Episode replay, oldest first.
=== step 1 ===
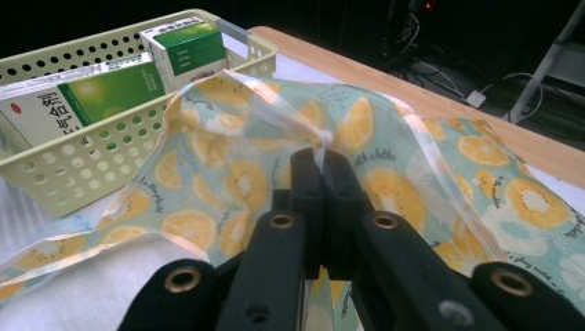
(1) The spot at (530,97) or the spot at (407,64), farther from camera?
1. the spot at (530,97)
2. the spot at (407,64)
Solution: 2. the spot at (407,64)
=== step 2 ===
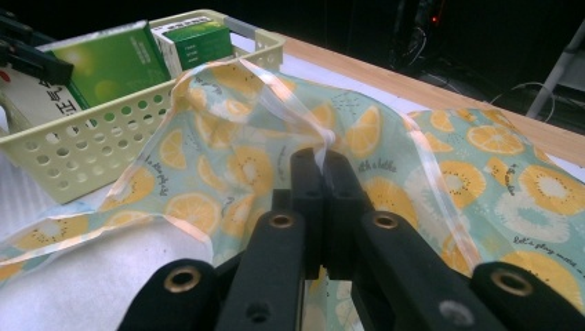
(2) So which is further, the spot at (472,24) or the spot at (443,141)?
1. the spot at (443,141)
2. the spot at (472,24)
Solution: 2. the spot at (472,24)
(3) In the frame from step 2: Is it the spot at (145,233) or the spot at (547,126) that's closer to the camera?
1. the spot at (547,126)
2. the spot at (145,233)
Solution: 2. the spot at (145,233)
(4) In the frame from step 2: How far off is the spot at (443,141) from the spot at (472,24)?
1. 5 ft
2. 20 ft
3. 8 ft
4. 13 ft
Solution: 1. 5 ft
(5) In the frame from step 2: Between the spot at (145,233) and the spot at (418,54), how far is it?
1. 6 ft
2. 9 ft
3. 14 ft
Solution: 1. 6 ft
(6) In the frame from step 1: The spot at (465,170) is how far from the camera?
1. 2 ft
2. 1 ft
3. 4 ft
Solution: 2. 1 ft
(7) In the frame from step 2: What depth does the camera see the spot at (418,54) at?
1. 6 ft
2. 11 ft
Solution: 1. 6 ft
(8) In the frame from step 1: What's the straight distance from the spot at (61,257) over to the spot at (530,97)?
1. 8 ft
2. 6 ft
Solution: 2. 6 ft
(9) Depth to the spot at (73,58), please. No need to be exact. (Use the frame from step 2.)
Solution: 1 ft.
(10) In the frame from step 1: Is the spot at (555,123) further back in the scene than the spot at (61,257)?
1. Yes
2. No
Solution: 1. Yes
